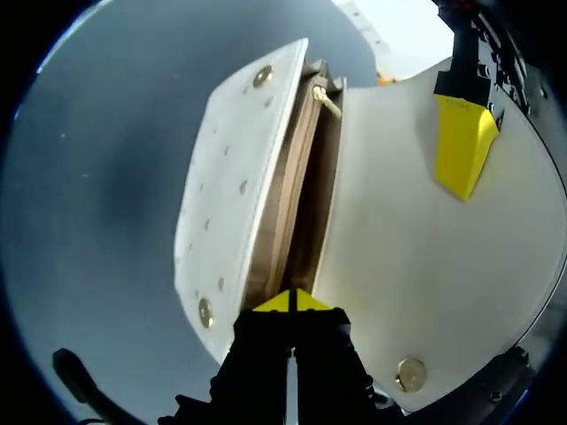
How far away from the viewer does the spot at (190, 208) sit (centimetres)? Round it. Say it as you would aloud.
Answer:
fifteen centimetres
Calculate the distance from the spot at (201, 164) to the spot at (190, 208). (Unit: centimetres) Round it. Say it as you would aloud.
Answer:
four centimetres
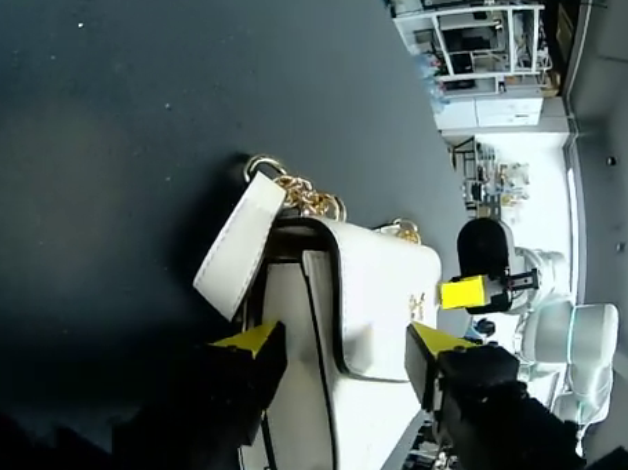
How far away from the viewer does the spot at (326, 146) sit (centimetres)? Round it. Say it as you would aloud.
Answer:
eighteen centimetres
Calculate the distance from the spot at (211, 195) to the spot at (365, 223). (Unit: centimetres) Round it. Say it as you would aloud.
Answer:
fifteen centimetres
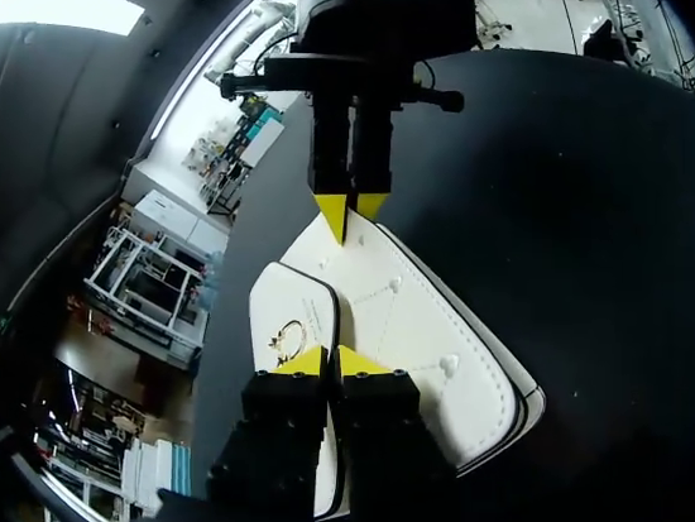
How far away from the viewer does the spot at (450, 412) sit (centimetres)? Round it. Say it as you would aloud.
Answer:
eight centimetres
Calculate the distance from the spot at (178, 269) to the spot at (212, 94). (Unit: centimetres) Round it. Say it as you would aloud.
Answer:
three hundred fifty-seven centimetres
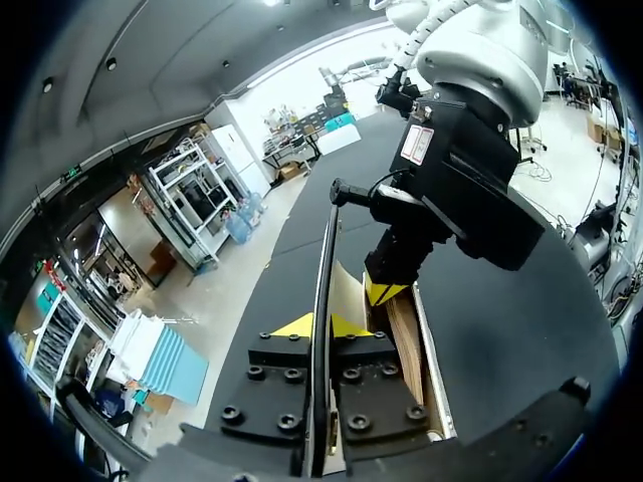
How far away from the viewer does the spot at (433, 341) sit (centimetres)? Round it. Say it as you would aloud.
Answer:
twenty-three centimetres
Calculate the distance from the spot at (231, 91) to the spot at (229, 240). (Unit: centimetres) Round it. Say it as you would aloud.
Answer:
three hundred ninety-two centimetres
